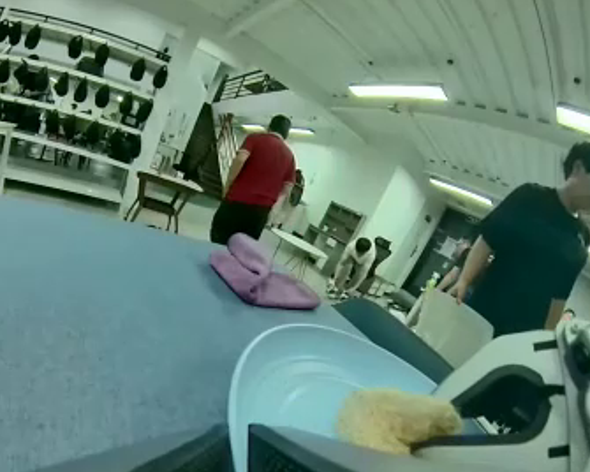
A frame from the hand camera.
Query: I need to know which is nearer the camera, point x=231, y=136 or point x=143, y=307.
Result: point x=143, y=307
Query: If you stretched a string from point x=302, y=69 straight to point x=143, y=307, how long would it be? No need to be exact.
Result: roughly 4.3 m
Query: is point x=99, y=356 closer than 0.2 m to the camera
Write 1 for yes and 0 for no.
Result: 1
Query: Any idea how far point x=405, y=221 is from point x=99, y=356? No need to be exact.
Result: roughly 5.1 m
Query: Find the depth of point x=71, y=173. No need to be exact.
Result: roughly 2.6 m
